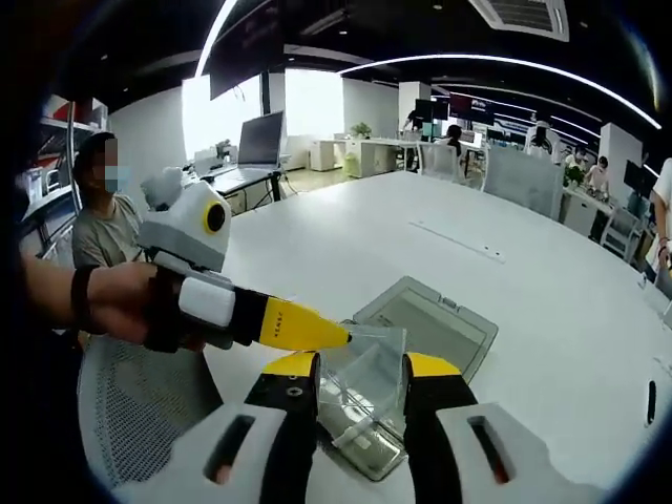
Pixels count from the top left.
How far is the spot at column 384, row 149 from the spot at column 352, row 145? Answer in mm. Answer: 654 millimetres
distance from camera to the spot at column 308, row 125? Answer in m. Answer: 4.306 metres
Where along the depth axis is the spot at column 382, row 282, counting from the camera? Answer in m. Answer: 0.395 metres
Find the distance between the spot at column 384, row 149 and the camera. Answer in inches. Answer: 156.0 inches
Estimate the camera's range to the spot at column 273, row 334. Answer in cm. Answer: 10.0 centimetres
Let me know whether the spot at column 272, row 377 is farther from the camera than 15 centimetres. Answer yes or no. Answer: no
